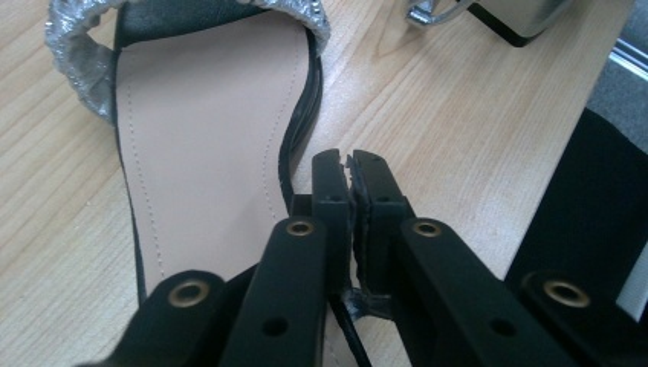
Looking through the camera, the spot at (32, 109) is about 13.6 cm away.
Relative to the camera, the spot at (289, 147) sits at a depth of 12.5 cm.
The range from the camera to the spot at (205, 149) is 12.2 cm.
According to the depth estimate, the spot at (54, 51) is 10.6 cm from the camera.
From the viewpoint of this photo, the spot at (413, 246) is 7.0 cm away.
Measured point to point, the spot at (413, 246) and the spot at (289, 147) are 6.9 cm apart.
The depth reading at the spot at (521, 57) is 17.3 cm.
